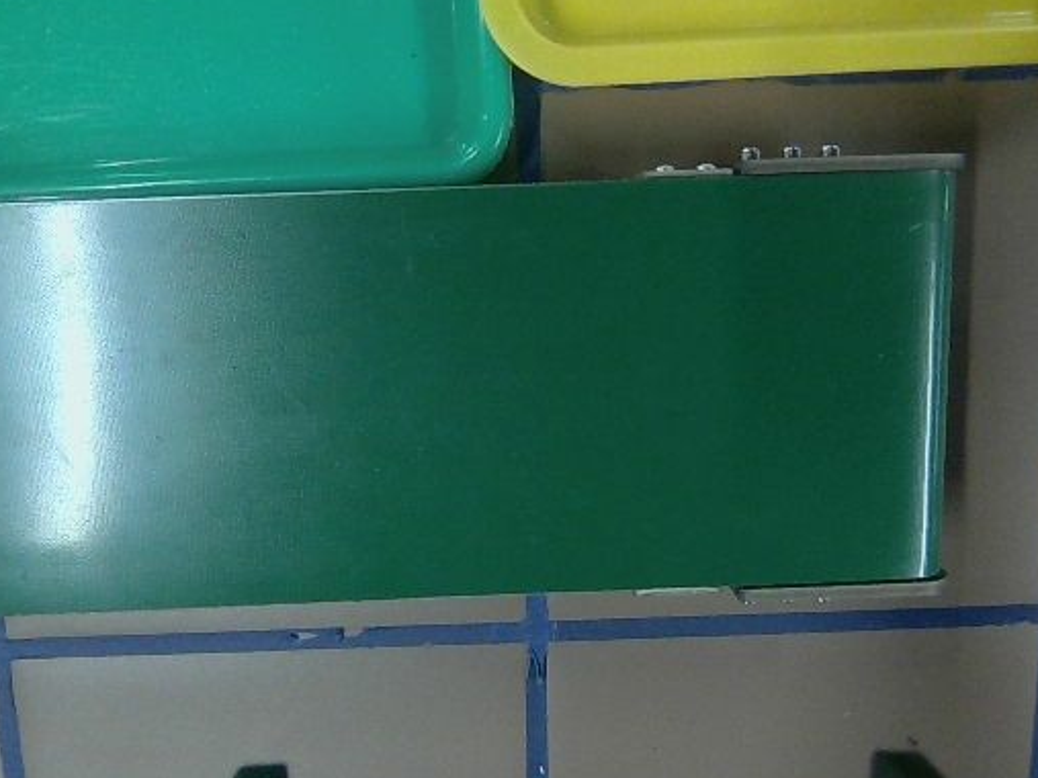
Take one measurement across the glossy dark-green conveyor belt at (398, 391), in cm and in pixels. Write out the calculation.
Physical span ~ 14.6 cm
Endpoints: (391, 191), (406, 594)
Apparent span = sqrt((406 - 391)**2 + (594 - 191)**2) = 403 px
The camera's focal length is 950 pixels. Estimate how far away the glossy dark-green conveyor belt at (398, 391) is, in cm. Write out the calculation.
Depth = focal length * physical span / apparent span = 950 * 14.6 / 403 = 34.4 cm
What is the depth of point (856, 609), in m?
0.434
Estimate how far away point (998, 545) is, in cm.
43.0
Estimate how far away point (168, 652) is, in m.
0.433
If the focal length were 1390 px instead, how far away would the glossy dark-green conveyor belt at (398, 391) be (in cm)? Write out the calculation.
Depth = focal length * physical span / apparent span = 1390 * 14.6 / 403 = 50.4 cm
